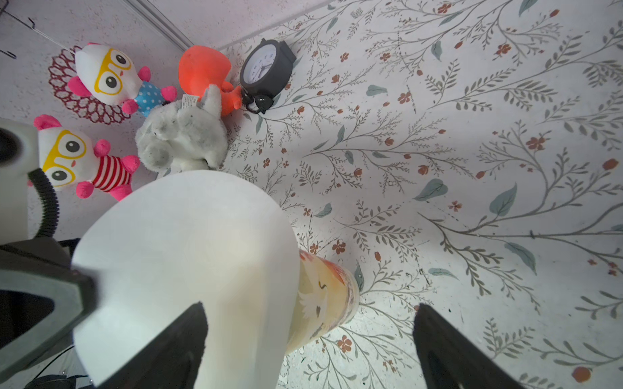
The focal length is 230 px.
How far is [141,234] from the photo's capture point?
0.119 meters

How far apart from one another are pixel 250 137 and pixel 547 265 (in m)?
0.441

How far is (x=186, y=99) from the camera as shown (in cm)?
39.3

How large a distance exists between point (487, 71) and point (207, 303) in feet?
1.126

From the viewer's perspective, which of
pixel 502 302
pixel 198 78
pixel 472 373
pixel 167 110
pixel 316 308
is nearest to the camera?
pixel 472 373

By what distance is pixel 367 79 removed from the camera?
1.117ft

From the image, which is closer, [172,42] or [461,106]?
[461,106]

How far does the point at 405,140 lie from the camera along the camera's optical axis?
28.2 centimetres

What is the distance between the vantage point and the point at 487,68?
0.257 metres

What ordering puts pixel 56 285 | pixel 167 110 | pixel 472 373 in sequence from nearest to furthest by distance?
pixel 472 373 < pixel 56 285 < pixel 167 110

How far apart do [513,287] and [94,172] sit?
72.6 centimetres

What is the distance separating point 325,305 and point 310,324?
21mm

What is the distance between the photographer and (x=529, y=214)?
0.202 metres

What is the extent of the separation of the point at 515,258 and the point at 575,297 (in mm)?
40

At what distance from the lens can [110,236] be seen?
0.380 feet

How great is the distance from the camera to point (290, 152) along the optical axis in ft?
1.237

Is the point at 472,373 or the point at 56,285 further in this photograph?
the point at 56,285

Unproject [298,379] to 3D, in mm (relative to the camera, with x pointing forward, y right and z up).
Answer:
(263, -15, -198)

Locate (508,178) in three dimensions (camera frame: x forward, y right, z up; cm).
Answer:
(21.8, 19.0, 1.5)

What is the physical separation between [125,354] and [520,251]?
28.7 cm

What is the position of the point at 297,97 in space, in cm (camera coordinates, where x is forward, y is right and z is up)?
(41.1, -2.6, 16.6)

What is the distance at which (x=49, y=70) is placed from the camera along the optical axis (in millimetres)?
490

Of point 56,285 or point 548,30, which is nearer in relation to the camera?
point 56,285
